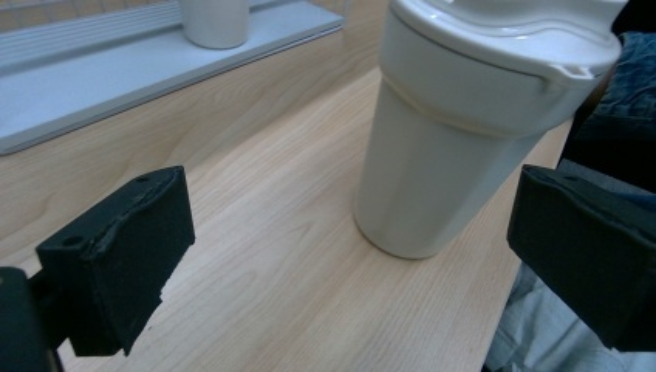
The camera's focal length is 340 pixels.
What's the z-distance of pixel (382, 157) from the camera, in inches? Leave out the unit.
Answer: 6.9
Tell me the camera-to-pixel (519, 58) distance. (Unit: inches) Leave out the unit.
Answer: 4.3
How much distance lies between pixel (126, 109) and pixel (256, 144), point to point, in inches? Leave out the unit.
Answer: 4.5
